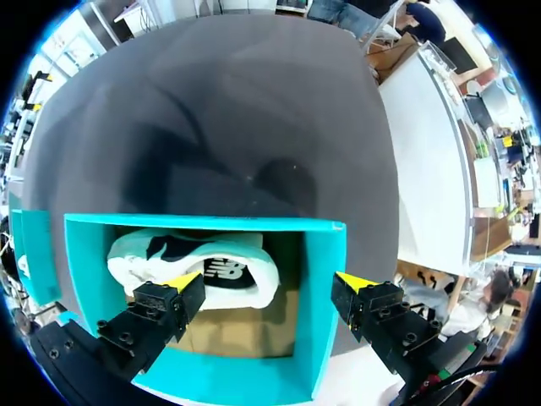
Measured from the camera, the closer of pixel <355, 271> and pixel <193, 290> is pixel <193, 290>.
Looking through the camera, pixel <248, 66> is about 0.300 m away.
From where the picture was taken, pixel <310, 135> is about 0.306 m away.
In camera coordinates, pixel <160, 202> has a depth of 0.275 m.
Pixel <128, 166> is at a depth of 0.269 m.
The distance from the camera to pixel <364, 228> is 0.311 m.
